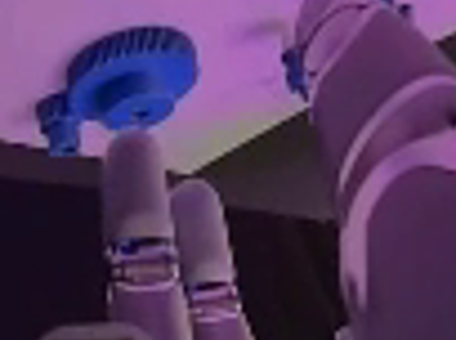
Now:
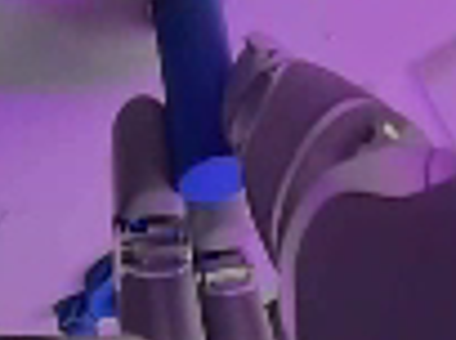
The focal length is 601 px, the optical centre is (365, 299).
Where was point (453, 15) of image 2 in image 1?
out of view
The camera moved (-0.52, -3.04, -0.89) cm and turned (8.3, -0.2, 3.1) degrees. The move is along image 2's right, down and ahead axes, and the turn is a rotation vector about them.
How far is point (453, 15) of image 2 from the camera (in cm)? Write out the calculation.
Match in image 1: out of view, so can't triangulate
Estimated depth ≈ 19.6 cm
